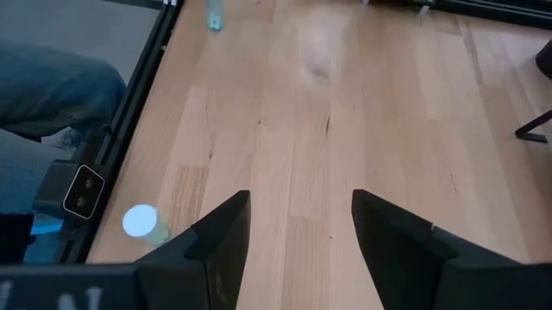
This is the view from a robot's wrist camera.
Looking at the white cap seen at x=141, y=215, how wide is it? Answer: About 2.7 centimetres across.
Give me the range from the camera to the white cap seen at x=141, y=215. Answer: Around 23.3 centimetres.
